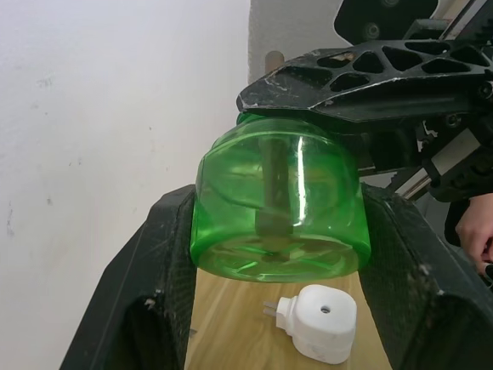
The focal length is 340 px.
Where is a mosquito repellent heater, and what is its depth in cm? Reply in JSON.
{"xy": [321, 324], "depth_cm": 29.2}
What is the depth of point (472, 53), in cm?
9.5
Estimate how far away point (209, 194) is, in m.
0.076
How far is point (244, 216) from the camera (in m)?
0.070
